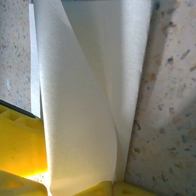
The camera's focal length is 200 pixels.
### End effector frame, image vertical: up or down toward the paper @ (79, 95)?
up

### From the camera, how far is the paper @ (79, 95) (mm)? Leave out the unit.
91

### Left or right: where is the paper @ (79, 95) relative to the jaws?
left

